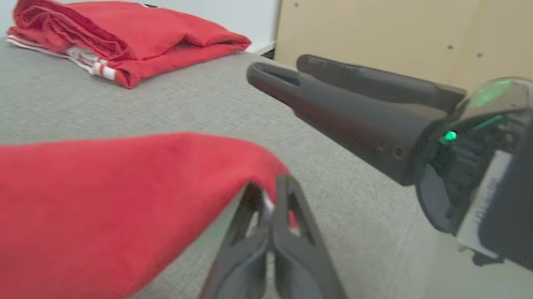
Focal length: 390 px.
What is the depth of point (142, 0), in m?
0.78
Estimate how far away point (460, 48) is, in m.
1.19
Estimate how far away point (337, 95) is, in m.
0.14
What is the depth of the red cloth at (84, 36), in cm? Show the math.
Real size ≈ 20.3 cm
Edge pixels: (14, 23), (208, 59)
Size in the image = √((208 − 14)² + (59 − 23)²) = 197 px
Distance = focal length × real size ÷ size in the image = 390 × 20.3 ÷ 197 = 40.2 cm
